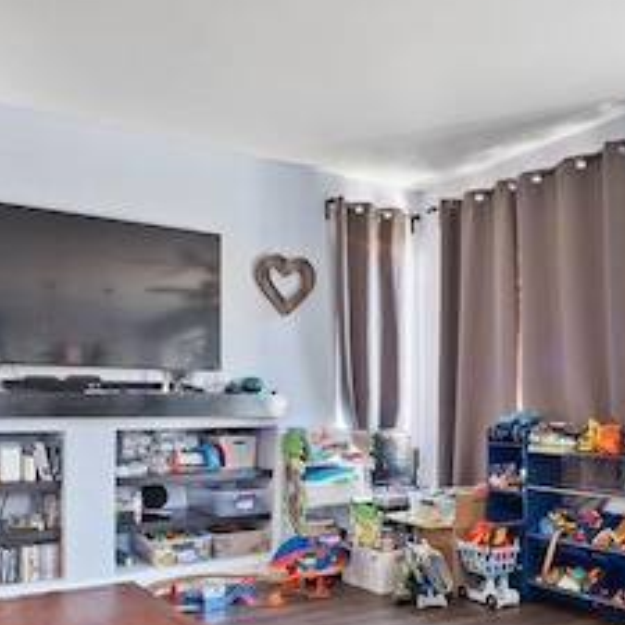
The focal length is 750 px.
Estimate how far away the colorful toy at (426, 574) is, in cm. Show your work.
Edge pixels: (423, 540), (423, 608)
Real span: about 34.9 cm
Span in pixels = 608 - 540 = 68 px
Depth = focal length * real span / span in pixels = 750 * 34.9 / 68 = 384.9 cm
